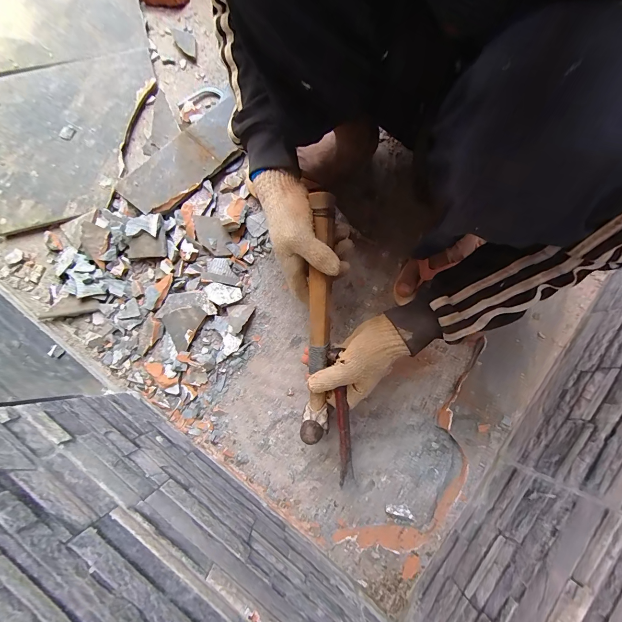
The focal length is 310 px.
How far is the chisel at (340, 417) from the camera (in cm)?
39.9
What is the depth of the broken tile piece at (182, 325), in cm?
47.7
